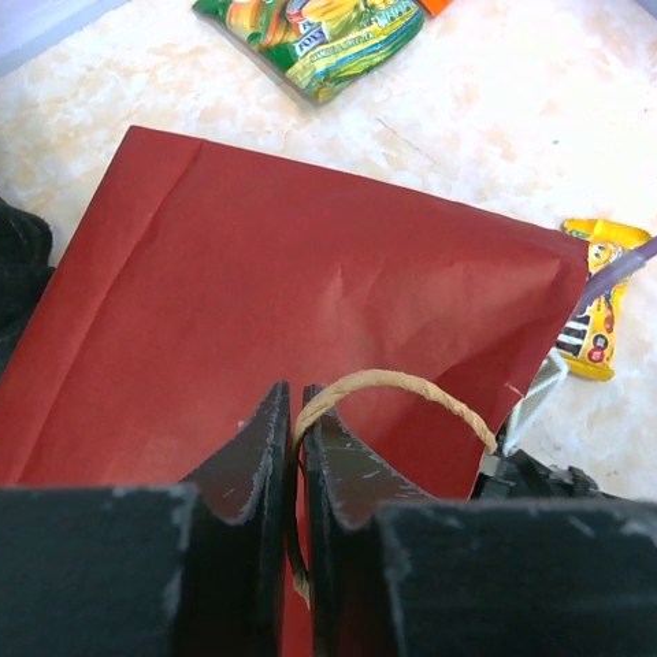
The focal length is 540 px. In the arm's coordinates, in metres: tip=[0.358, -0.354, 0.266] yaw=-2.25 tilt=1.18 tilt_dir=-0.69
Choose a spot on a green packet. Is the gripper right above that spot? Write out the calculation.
Green packet: at (322, 41)
Spot straight below the gripper: (297, 461)
Gap right in the picture: about 0.019 m
Gap up in the picture: about 0.323 m
Picture right, in the arm's axes = (cos(yaw), sin(yaw)) = (cos(-2.25), sin(-2.25)) = (-0.628, -0.778)
Picture up, in the arm's axes = (-sin(yaw), cos(yaw)) = (0.778, -0.628)
Move = gap right * picture right + gap up * picture up = 0.019 * (-0.628, -0.778) + 0.323 * (0.778, -0.628) = (0.239, -0.218) m
Target = tip + move = (0.358, -0.354) + (0.239, -0.218) = (0.597, -0.572) m
Length of the move = sqrt(0.239^2 + (-0.218)^2) = 0.323 m
Lined up (within 0.02 m)? 0.323 >= 0.02, so no
